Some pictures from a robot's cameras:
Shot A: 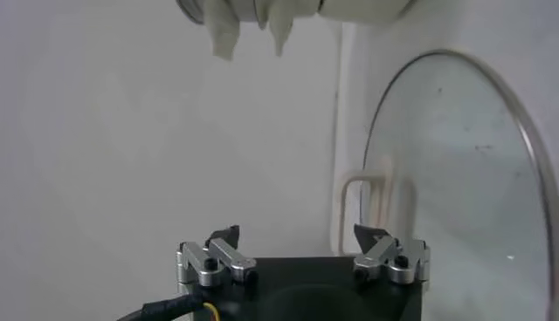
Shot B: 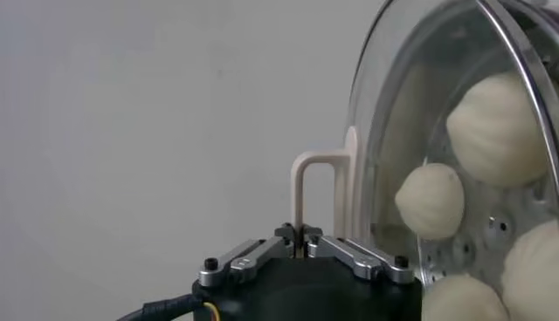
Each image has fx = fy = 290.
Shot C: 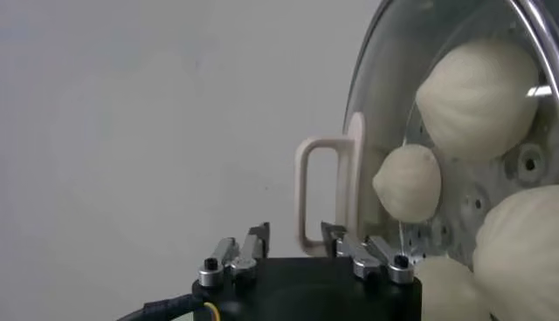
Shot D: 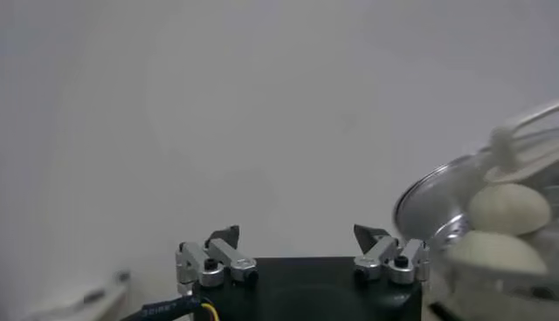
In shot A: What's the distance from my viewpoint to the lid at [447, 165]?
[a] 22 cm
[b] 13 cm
a
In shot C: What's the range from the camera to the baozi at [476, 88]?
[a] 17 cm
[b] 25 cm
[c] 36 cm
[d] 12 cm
a
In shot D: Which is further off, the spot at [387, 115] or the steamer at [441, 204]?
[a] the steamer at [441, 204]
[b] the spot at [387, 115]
b
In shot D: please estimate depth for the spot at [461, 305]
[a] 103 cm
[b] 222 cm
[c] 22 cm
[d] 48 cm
c
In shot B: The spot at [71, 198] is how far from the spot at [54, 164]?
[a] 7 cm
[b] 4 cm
a
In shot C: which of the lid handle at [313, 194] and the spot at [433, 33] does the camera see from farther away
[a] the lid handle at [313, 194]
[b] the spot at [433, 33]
a
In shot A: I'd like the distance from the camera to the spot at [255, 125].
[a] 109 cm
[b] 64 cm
b
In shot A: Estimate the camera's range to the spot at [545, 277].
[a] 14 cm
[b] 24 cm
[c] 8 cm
a
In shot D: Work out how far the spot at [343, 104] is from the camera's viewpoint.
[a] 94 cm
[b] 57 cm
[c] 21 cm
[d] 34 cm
b
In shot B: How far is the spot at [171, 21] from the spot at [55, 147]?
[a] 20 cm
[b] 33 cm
b
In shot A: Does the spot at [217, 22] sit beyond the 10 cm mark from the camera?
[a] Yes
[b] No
a
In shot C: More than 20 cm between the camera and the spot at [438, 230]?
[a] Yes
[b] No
a
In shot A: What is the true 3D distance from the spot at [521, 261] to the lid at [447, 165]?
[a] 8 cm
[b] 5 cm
a
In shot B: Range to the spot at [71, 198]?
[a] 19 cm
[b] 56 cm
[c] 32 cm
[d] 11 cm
b
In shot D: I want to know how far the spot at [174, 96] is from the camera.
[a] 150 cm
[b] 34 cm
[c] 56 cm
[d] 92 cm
c
